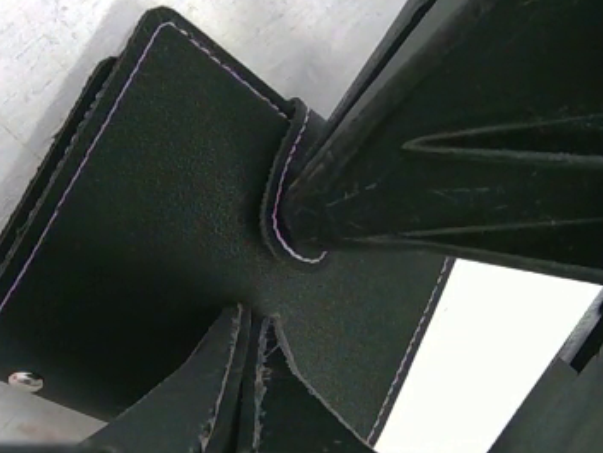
How far away from the viewer does the surface at (62, 390) sit? Use inches.

Roughly 5.2 in from the viewpoint.

Pick the farther one: the surface at (590, 443) or the surface at (151, 33).

The surface at (590, 443), by depth.

How do the surface at (257, 407) and the surface at (212, 262) compare, which is closer to the camera?

The surface at (257, 407), it seems.

Give me the depth of the surface at (99, 260). Use inches.

5.2 in.

Guess how far the surface at (117, 390) is from the lens. Use inches.

Looks like 5.4 in.

Give me the direct distance from the surface at (212, 262) to the surface at (151, 33). Use inches.

Best guess: 1.9 in.

